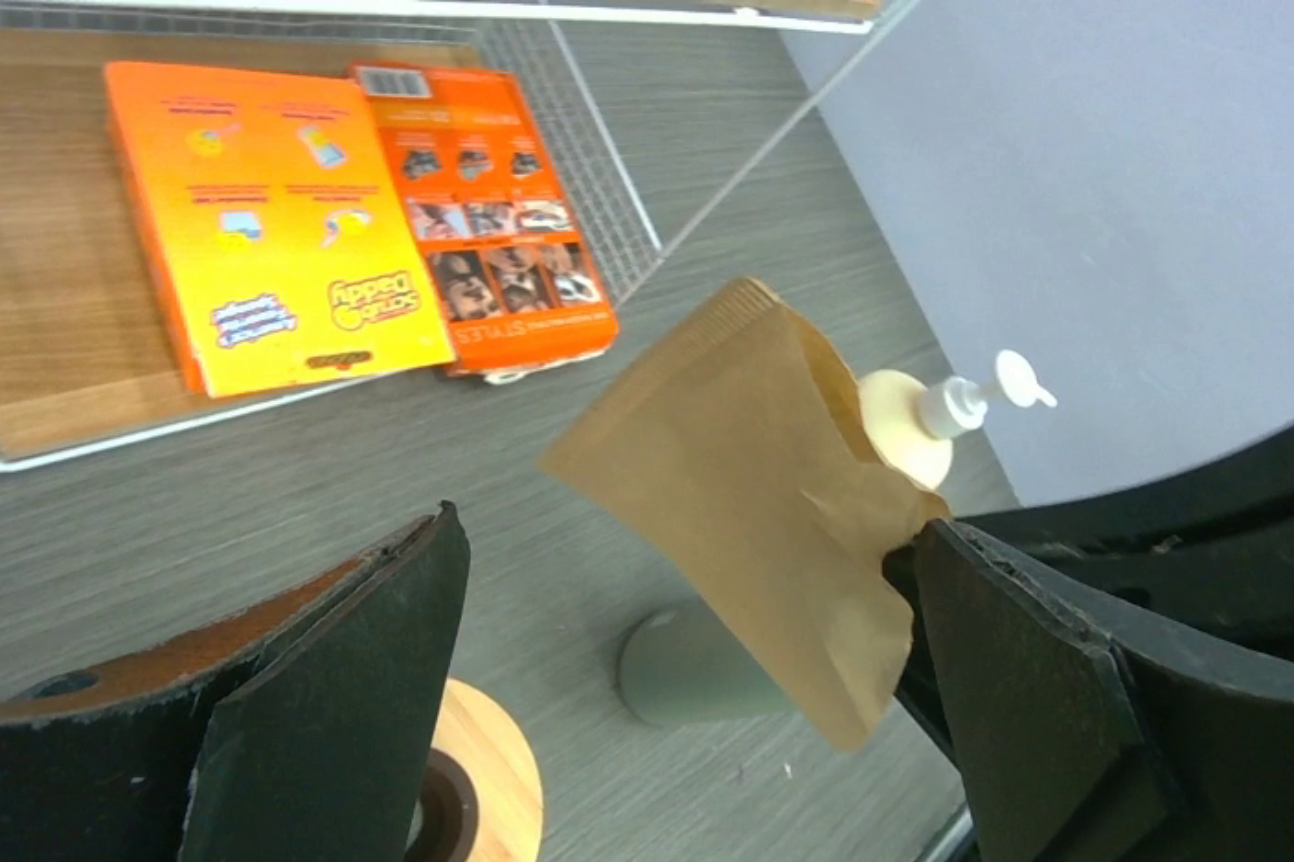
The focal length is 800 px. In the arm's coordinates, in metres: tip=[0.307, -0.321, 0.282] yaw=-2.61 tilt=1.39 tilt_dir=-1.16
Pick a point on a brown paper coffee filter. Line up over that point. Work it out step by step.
Brown paper coffee filter: pixel (721, 451)
Going straight down, the gripper lands at: (357, 715)
Offset right in the picture ≈ 0.012 m
Offset up in the picture ≈ 0.026 m
Picture right, in the arm's axes = (cos(yaw), sin(yaw)) = (cos(-2.61), sin(-2.61)) = (-0.862, -0.507)
Picture up, in the arm's axes = (-sin(yaw), cos(yaw)) = (0.507, -0.862)
Move = offset right × picture right + offset up × picture up = 0.012 × (-0.862, -0.507) + 0.026 × (0.507, -0.862) = (0.003, -0.028) m
Target = tip + move = (0.307, -0.321) + (0.003, -0.028) = (0.310, -0.349) m
Length of the move = √(0.003² + (-0.028)²) = 0.028 m
Lined up already (within 0.02 m)? 0.028 ≥ 0.02, so no
